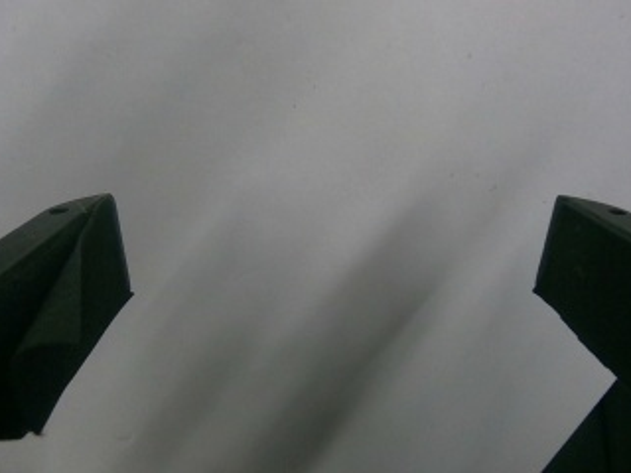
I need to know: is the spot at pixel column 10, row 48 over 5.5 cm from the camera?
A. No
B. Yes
B. Yes
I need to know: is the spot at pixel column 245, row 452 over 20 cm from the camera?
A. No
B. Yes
A. No
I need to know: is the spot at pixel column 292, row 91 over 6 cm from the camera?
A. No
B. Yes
B. Yes
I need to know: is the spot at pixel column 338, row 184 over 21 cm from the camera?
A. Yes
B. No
B. No
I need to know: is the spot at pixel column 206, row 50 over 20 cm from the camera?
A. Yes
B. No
B. No
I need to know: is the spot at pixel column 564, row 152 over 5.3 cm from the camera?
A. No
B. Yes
B. Yes
